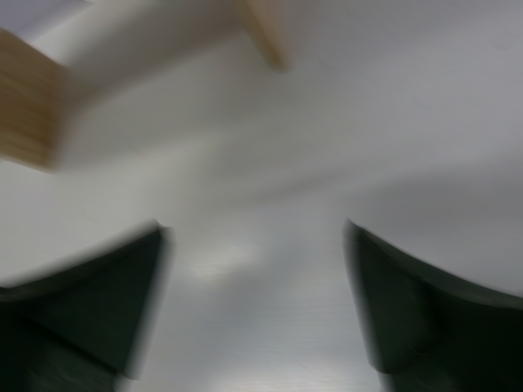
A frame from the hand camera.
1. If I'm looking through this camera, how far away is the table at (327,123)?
31.2 centimetres
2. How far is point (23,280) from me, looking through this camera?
8.3 centimetres
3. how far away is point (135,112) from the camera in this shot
43.3 centimetres
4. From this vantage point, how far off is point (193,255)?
33.4 centimetres
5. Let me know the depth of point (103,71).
48.8 centimetres
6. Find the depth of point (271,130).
33.5 centimetres
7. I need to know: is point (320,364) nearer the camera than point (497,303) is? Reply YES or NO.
NO
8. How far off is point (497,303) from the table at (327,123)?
26.6 centimetres
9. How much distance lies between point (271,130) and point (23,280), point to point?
27.6 centimetres
